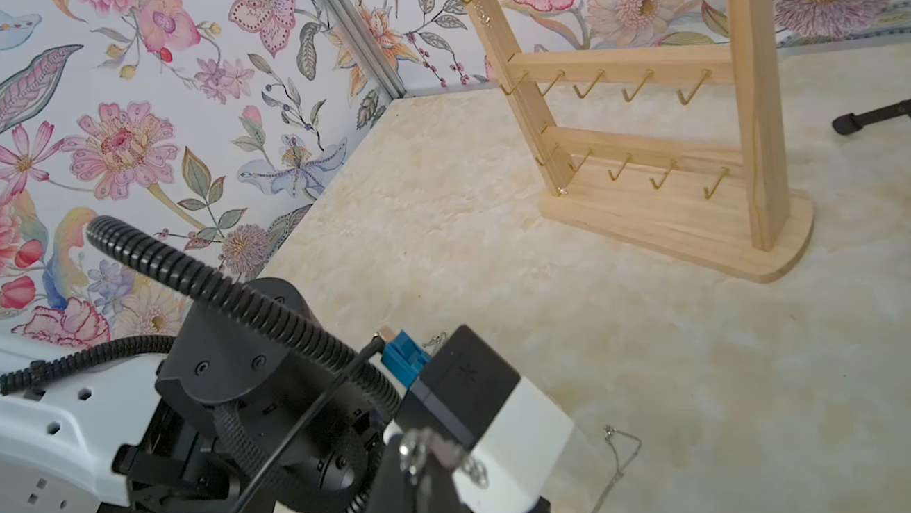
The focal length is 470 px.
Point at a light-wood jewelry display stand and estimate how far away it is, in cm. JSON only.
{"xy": [735, 223], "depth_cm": 40.9}
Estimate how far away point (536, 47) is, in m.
0.76
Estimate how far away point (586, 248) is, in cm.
49.3
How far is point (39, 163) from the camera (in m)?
0.66
